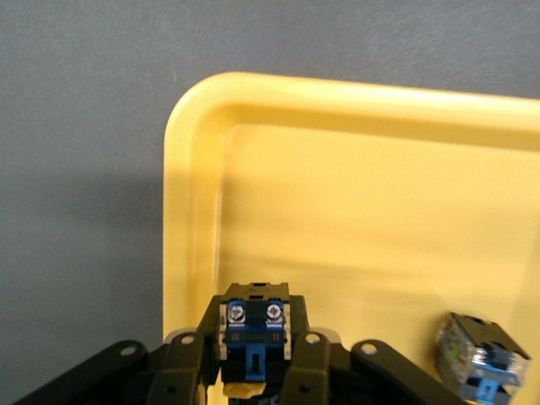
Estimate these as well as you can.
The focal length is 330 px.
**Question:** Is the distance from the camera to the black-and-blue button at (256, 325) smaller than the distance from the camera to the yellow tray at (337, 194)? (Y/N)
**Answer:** Y

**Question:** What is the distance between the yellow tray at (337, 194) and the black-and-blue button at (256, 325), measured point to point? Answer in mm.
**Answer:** about 98 millimetres

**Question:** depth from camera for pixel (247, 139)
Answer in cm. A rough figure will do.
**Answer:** about 19 centimetres

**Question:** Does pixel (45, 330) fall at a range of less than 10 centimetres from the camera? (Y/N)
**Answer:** N

